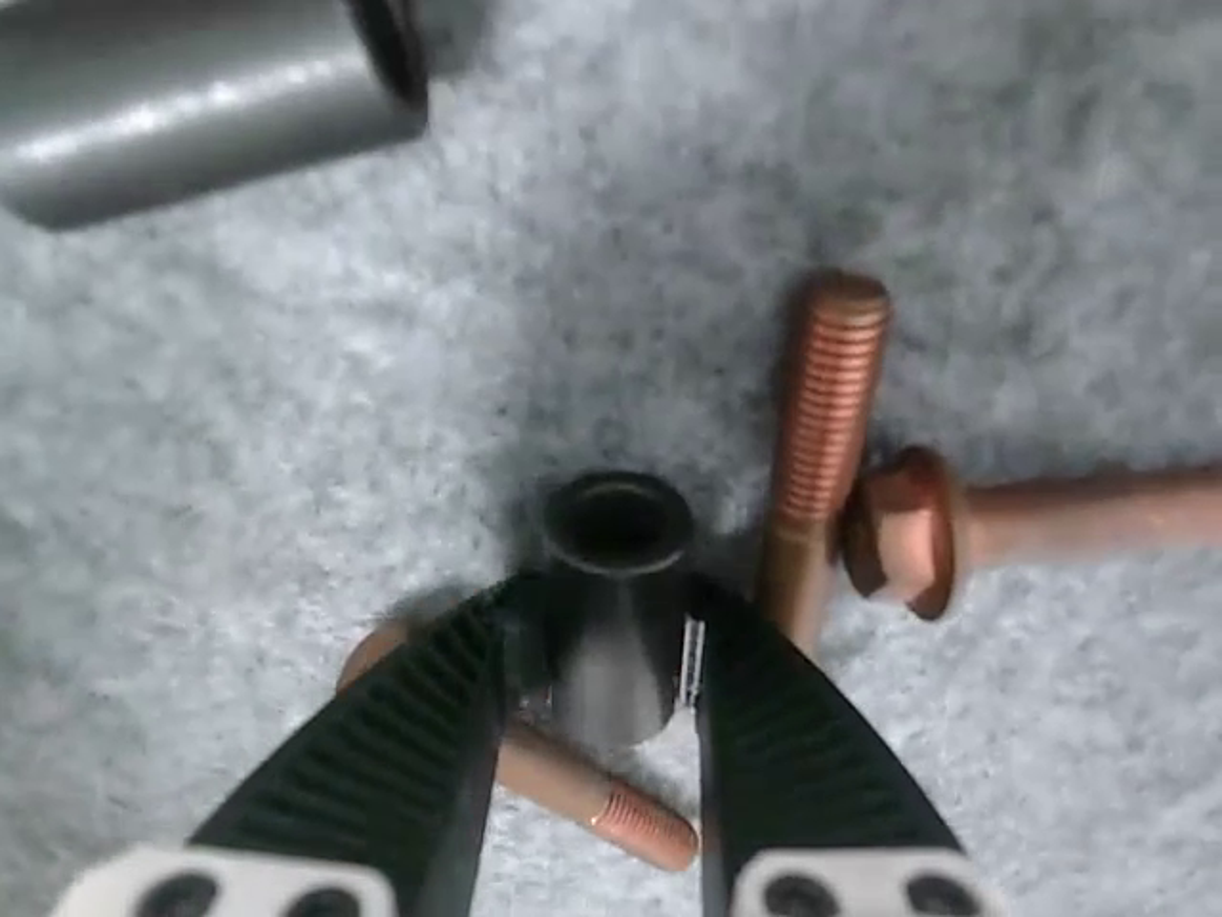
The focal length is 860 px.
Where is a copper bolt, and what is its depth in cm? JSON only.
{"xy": [923, 530], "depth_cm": 9.7}
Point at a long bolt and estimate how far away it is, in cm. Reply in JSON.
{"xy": [846, 306], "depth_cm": 8.9}
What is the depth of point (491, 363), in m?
0.099
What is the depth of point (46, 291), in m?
0.092
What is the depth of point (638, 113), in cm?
8.3
